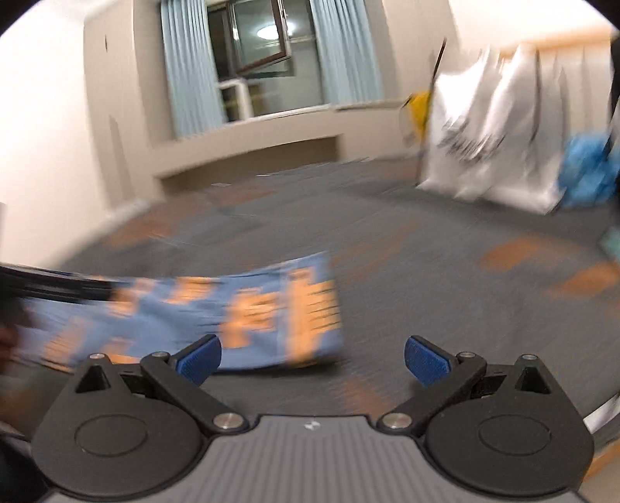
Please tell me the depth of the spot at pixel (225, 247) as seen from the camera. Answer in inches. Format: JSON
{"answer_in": 16.3}
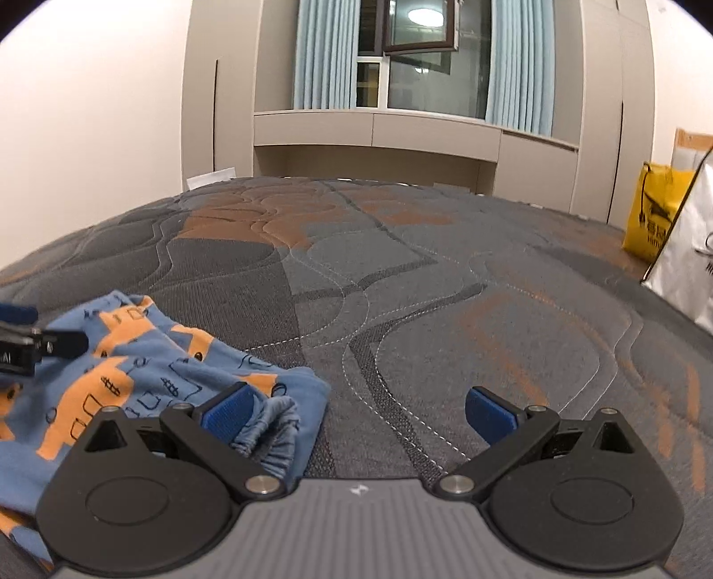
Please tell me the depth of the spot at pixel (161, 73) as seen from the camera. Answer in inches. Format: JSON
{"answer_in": 50.8}
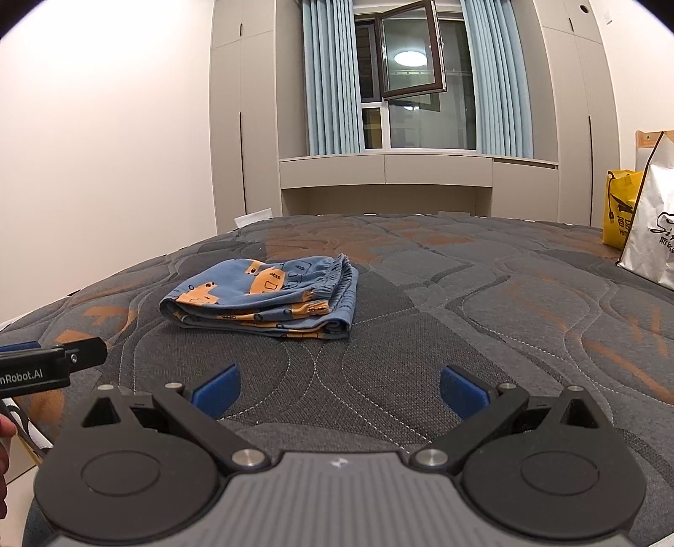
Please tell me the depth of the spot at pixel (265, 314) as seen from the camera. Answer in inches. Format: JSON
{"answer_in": 12.5}
